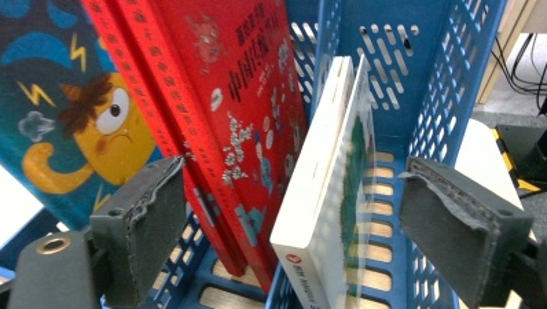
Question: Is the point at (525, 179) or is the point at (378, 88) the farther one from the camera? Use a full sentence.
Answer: As for the point at (525, 179) and the point at (378, 88), the farther away is the point at (525, 179).

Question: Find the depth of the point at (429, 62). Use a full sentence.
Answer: The point at (429, 62) sits 265 millimetres from the camera.

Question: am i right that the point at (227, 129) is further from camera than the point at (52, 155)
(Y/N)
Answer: N

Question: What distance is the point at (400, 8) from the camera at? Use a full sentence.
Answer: Seen from the camera, the point at (400, 8) lies at a depth of 244 millimetres.

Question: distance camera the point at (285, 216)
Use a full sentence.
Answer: The z-distance from the camera to the point at (285, 216) is 127 millimetres.

